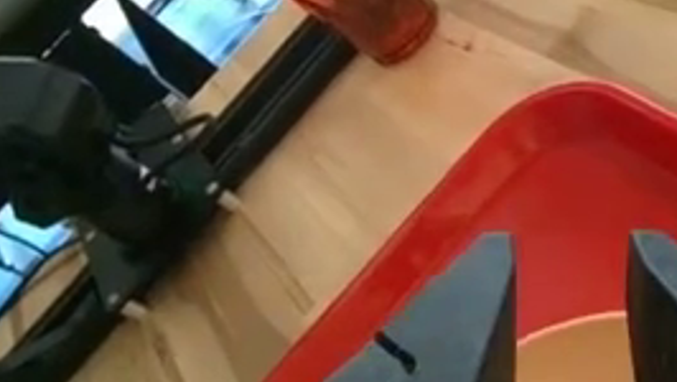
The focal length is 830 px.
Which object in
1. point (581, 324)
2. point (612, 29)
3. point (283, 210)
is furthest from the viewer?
point (283, 210)

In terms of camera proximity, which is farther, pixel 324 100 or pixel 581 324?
pixel 324 100

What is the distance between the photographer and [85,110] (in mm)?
623

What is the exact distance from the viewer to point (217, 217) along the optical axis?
677mm

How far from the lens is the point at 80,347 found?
68.7 cm

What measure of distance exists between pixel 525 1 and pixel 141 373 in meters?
0.38

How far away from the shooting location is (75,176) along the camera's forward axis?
61.7 cm

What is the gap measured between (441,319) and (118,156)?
2.001 feet

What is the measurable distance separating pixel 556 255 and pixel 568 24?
17.5 centimetres

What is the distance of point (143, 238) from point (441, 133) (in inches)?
10.25

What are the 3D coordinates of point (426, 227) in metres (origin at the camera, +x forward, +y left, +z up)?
(0.478, -0.052, -0.021)

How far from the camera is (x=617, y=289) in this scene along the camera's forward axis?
0.38 meters

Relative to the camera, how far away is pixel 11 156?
593 mm

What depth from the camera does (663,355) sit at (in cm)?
8.4

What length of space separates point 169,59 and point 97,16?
12.17 inches

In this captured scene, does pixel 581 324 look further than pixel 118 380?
No

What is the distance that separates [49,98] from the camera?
0.61 m

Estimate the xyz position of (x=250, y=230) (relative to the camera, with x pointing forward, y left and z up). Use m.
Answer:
(0.634, 0.061, -0.028)

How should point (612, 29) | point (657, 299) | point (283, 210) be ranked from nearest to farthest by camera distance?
1. point (657, 299)
2. point (612, 29)
3. point (283, 210)

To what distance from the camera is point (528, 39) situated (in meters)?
0.53

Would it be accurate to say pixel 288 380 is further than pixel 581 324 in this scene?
Yes

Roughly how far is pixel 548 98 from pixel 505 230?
7.9cm

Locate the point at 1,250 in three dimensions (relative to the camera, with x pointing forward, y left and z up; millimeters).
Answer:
(940, 339, -59)
